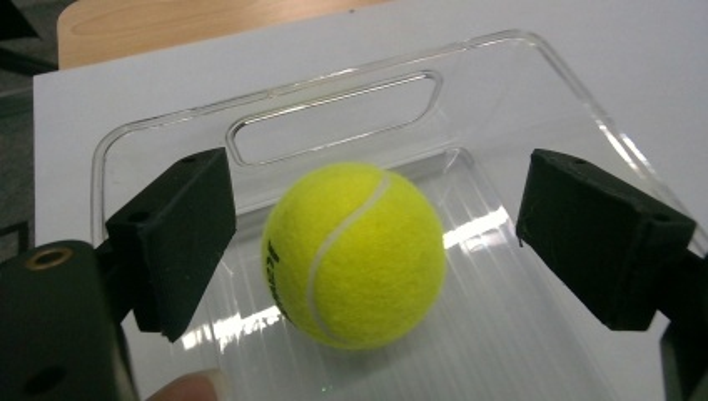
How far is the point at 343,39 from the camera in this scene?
234 mm

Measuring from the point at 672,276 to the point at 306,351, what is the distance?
4.79 inches

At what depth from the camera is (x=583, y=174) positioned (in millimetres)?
81

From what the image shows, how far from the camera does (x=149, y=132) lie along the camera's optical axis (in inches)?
4.64

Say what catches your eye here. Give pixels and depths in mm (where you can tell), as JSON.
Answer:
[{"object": "clear tray", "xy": [535, 76]}, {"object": "tennis ball", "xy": [353, 253], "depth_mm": 109}]

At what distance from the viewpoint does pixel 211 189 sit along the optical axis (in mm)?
88

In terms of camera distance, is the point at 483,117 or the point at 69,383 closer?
the point at 69,383

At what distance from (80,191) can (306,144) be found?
0.383ft

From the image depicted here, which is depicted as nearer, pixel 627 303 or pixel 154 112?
pixel 627 303

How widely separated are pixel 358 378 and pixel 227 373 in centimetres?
5.1

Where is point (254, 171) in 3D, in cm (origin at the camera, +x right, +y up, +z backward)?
(-5.0, 1.5, -18.4)

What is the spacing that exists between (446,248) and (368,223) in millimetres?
75

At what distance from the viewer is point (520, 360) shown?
15.2 cm

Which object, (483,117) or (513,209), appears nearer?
(513,209)

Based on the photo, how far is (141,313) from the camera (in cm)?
7.2

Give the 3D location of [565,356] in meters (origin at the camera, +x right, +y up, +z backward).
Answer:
(0.090, -0.067, -0.154)

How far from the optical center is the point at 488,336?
0.15 m

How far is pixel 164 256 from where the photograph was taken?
0.230 ft
